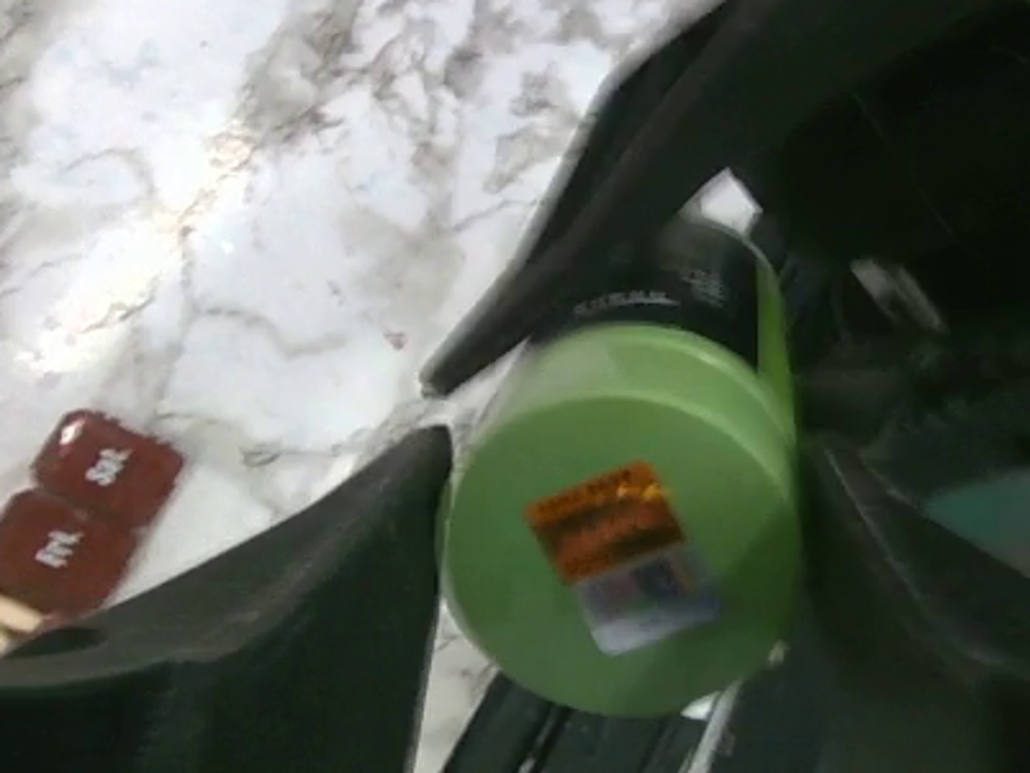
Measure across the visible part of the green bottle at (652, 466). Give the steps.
Physical size ≈ 4.3 cm
Edges: (461, 466), (794, 466)
Apparent size = 794 - 461 = 333 px
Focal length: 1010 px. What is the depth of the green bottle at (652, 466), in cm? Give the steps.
Depth = focal length · physical size / apparent size = 1010 · 4.3 / 333 = 13.0 cm
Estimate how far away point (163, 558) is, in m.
0.346
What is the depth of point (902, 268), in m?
0.199
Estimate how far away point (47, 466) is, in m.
0.314
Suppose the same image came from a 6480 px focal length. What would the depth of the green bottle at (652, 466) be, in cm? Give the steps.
Depth = focal length · physical size / apparent size = 6480 · 4.3 / 333 = 83.7 cm
